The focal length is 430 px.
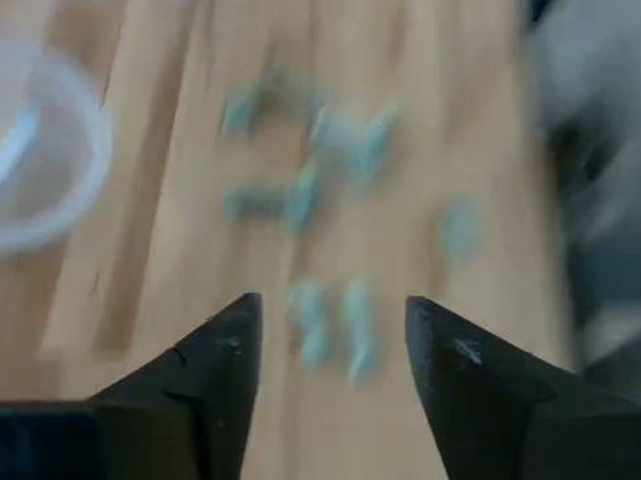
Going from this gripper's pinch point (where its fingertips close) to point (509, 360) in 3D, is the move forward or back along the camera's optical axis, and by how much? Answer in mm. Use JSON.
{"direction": "back", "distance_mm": 37}

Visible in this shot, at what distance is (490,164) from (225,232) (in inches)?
8.98

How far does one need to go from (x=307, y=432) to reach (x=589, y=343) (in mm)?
239

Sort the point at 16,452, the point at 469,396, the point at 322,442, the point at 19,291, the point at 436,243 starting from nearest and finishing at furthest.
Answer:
the point at 16,452 < the point at 469,396 < the point at 19,291 < the point at 322,442 < the point at 436,243

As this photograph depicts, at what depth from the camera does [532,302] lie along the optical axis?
0.334 m

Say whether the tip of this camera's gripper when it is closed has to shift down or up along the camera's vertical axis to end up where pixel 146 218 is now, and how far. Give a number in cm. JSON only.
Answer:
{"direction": "up", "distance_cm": 3.3}

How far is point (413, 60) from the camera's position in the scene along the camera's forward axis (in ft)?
1.203

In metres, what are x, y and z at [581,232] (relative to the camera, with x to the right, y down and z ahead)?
(0.220, -0.006, 0.373)

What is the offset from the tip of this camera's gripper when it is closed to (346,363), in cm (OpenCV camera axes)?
(1.1, 5.6, 15.8)

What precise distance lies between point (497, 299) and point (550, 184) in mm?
128

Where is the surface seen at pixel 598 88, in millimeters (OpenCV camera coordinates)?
(244, -133, 389)

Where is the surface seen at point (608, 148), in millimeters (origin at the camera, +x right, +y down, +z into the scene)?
(238, -76, 366)

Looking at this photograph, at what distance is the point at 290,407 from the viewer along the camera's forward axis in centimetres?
24.9

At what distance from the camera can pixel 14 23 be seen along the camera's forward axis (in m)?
0.256

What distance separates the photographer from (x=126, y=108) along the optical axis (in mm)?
265

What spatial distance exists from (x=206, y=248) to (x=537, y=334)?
0.249 m

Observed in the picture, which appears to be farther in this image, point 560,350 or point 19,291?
point 560,350

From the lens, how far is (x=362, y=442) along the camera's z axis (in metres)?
0.258

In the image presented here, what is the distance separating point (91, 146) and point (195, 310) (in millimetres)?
116

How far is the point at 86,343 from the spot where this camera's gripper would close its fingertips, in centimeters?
17.3

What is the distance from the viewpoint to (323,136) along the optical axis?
0.311 metres

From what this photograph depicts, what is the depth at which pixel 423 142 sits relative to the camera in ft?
1.126

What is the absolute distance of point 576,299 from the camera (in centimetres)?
35.4

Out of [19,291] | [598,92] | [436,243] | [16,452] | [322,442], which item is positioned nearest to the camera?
[16,452]

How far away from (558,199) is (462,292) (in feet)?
0.463

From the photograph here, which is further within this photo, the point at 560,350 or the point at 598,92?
the point at 598,92
